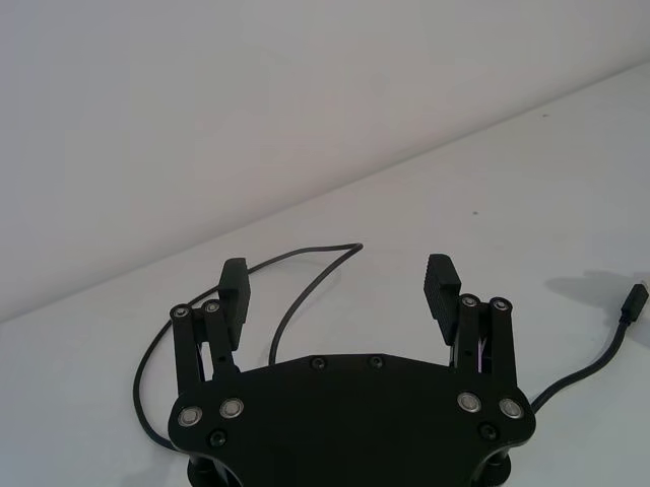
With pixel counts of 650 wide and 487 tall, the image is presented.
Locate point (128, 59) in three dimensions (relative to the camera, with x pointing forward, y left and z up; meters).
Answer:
(0.414, 0.204, 0.195)

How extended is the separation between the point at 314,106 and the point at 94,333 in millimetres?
392

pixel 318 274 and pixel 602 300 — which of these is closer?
pixel 602 300

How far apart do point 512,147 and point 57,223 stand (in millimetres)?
618

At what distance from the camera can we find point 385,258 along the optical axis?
458mm

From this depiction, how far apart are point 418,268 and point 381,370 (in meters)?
0.33

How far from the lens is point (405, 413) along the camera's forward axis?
0.353 feet

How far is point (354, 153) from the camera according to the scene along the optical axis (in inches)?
24.02

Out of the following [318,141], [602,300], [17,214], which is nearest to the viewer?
[602,300]

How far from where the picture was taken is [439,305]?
166 millimetres

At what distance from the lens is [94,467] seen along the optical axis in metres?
0.33

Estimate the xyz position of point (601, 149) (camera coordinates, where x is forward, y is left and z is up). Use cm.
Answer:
(53.5, -37.6, 13.0)

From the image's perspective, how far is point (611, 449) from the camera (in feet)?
0.81

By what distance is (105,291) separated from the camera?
1.654 feet

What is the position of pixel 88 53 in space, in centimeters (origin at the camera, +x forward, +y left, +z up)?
(39.6, 23.6, 19.3)

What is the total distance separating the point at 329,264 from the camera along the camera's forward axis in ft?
1.53

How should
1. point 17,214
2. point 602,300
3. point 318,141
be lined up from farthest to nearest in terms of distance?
1. point 318,141
2. point 17,214
3. point 602,300

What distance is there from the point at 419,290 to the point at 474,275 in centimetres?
5.7

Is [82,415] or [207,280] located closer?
[82,415]

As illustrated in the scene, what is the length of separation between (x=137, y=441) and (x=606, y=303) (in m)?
0.42

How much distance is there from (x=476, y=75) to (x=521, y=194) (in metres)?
0.26

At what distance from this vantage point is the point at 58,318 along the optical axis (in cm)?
48.0
